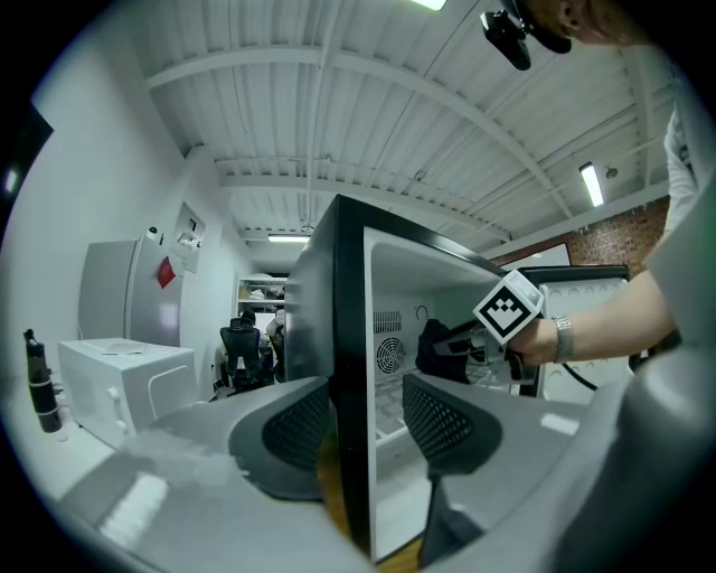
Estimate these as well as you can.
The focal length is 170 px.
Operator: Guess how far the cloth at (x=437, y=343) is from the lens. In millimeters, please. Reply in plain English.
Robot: Somewhere near 290 millimetres.
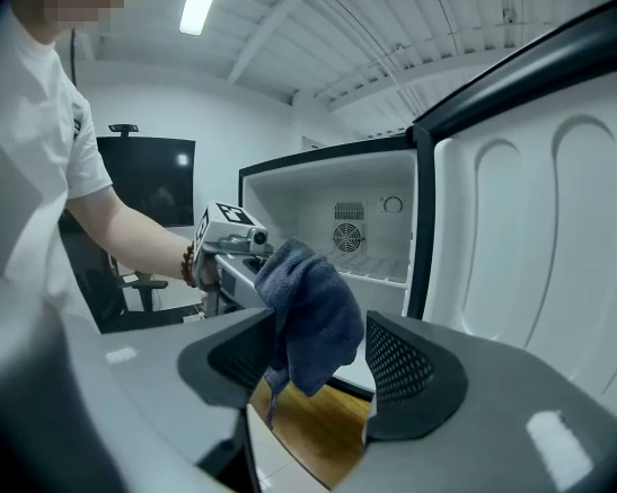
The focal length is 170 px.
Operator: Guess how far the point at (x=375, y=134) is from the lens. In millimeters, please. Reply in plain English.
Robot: Somewhere near 3134 millimetres.
